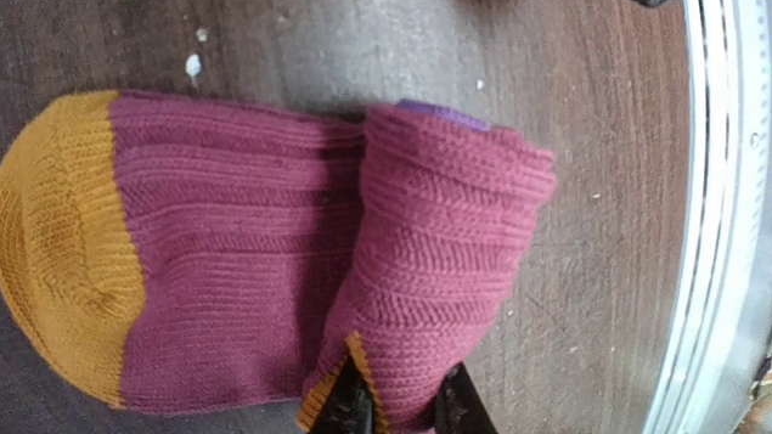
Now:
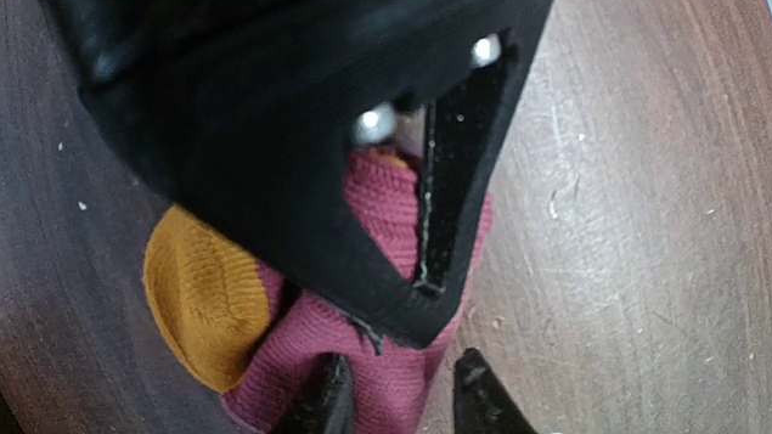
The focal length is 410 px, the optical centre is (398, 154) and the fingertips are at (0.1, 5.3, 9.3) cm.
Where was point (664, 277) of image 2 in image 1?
[542, 258]
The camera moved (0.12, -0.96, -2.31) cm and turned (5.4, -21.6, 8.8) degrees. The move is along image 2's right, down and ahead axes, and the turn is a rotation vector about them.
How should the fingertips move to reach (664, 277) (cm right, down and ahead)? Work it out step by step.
In image 1: (542, 258)
Lens distortion: too large to triangulate
Depth ~ 11.7 cm
Right of the camera ~ 9.2 cm
Down from the camera ~ 4.3 cm
Offset = (right, down, depth) - fingertips = (9.2, 4.3, 11.7) - (0.1, 5.3, 9.3) = (9.1, -1.0, 2.4) cm
Between the fingers? no
